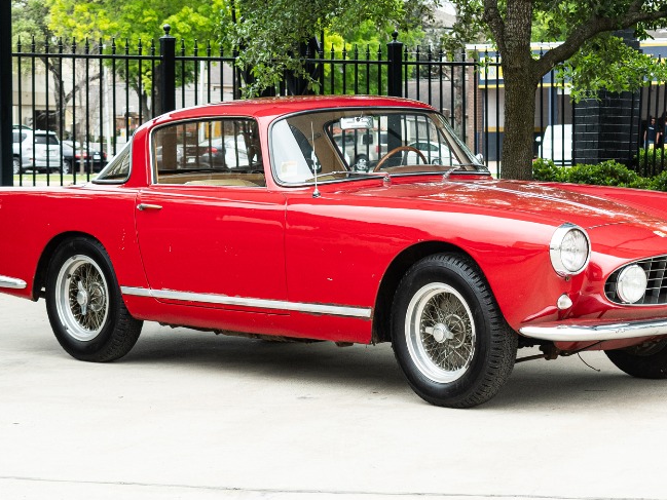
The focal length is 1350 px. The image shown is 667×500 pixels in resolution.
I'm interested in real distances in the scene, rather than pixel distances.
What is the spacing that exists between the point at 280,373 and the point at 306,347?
44.4 inches

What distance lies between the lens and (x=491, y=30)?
1235cm

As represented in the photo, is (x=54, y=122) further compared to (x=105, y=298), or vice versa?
(x=54, y=122)

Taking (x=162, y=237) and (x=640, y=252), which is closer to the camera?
(x=640, y=252)

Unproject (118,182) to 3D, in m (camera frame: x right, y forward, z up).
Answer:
(-1.29, 8.21, 0.41)

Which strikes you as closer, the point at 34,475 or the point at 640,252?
the point at 34,475

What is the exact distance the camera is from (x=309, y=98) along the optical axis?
771 cm

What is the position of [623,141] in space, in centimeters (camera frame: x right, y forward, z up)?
(403, 1874, 152)

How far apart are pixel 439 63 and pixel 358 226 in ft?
28.0

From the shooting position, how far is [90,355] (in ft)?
26.8

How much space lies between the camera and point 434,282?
649cm

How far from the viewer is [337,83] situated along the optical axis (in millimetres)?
38835

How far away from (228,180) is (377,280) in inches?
54.9

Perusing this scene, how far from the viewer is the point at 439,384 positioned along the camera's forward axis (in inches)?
256

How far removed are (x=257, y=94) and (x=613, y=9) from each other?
3.37 meters

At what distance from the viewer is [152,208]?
7766mm

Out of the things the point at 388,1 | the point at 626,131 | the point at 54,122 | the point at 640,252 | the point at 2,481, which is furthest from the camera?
the point at 54,122

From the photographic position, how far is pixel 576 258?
6.11 meters

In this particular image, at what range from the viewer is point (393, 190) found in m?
7.14

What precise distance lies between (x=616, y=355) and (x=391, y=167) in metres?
1.62

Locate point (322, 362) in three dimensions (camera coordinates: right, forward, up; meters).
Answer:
(-0.07, 8.15, -0.68)

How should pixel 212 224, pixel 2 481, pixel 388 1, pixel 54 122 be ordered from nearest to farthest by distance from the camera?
1. pixel 2 481
2. pixel 212 224
3. pixel 388 1
4. pixel 54 122

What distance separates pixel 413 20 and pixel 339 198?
263 inches
